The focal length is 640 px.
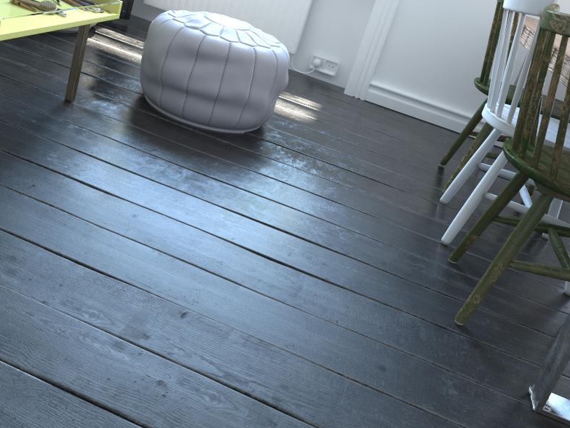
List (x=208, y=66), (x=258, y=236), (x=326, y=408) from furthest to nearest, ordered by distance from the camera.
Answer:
(x=208, y=66)
(x=258, y=236)
(x=326, y=408)

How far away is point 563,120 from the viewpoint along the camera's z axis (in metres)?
1.51

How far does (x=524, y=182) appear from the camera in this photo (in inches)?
73.5

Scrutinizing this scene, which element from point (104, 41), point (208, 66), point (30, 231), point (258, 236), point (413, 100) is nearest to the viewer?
point (30, 231)

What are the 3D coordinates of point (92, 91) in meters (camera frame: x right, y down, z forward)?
(-0.76, -0.48, 2.46)

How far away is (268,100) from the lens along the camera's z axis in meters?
2.49

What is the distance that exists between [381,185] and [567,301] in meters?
0.74

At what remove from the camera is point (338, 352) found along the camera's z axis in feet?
4.84

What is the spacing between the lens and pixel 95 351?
1229 millimetres

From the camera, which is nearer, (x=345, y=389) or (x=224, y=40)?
(x=345, y=389)

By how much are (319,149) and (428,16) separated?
1.28m

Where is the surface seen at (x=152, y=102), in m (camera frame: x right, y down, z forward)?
(-0.53, -0.45, 2.53)

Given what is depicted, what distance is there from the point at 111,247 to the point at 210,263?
25cm

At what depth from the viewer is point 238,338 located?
4.61ft

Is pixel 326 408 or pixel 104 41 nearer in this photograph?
pixel 326 408

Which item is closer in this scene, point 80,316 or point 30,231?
point 80,316

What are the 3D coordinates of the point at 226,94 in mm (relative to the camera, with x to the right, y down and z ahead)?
(-221, -444, 2363)

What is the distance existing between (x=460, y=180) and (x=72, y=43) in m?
1.88

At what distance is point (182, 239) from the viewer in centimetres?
168

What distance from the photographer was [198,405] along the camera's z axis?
1198 millimetres

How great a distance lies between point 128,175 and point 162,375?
84 centimetres

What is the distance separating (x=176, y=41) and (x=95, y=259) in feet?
3.66

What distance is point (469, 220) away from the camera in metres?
2.44
